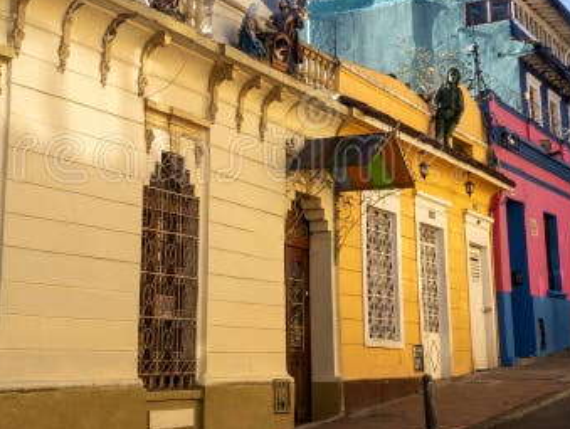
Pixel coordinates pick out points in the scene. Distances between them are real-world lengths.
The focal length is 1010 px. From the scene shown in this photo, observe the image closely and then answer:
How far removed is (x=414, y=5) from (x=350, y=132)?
28.9 feet

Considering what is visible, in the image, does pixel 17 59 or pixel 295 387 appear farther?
pixel 295 387

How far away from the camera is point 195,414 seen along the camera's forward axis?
11.5m

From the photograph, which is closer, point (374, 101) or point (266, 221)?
point (266, 221)

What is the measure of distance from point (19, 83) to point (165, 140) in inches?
99.0

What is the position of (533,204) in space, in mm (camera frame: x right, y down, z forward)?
(5811, -267, 24201)

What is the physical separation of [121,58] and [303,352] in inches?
221

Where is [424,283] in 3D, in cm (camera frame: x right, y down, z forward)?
(242, 118, 1801)

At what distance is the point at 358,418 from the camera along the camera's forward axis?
14.2 metres

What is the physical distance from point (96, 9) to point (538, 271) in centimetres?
1624

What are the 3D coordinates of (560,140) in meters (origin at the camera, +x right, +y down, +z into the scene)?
(7.16, -1.96, 26.80)

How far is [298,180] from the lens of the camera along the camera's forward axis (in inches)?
555

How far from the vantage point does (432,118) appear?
19382 millimetres

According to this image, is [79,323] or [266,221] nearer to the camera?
[79,323]

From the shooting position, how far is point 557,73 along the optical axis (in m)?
26.0

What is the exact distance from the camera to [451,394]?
1630cm

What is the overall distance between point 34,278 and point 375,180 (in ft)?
19.2

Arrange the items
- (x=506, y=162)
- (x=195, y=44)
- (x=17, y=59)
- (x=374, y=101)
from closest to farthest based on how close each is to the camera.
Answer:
(x=17, y=59)
(x=195, y=44)
(x=374, y=101)
(x=506, y=162)

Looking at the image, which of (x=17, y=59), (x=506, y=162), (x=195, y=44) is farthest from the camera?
(x=506, y=162)

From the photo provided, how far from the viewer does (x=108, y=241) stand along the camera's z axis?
33.5 feet

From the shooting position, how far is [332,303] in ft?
47.4

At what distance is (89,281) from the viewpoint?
32.6 ft

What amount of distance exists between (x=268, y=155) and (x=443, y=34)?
439 inches
